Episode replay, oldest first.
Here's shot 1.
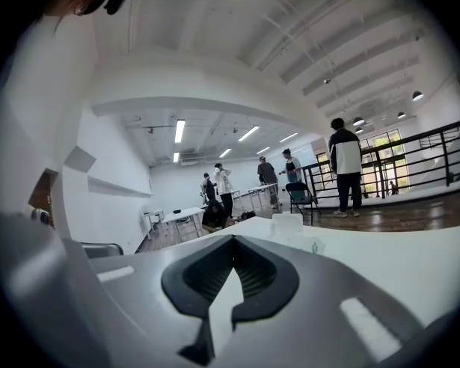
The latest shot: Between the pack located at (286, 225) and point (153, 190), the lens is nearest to the pack located at (286, 225).
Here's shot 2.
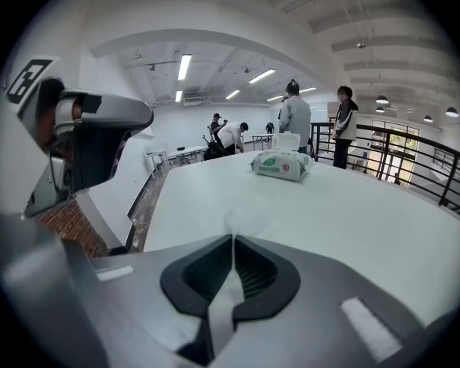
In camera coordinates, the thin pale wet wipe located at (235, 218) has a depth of 0.2 m.
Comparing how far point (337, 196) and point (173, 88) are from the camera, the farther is point (173, 88).
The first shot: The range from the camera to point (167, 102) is 1.1 m.
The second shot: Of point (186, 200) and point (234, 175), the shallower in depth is point (186, 200).
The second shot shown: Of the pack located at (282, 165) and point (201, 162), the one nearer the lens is the pack located at (282, 165).
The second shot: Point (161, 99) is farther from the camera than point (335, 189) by 3.7 m.
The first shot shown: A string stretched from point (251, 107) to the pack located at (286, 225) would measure 1.9 m.
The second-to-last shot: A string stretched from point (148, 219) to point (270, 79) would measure 5.7 m.
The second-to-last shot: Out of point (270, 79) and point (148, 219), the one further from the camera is point (148, 219).
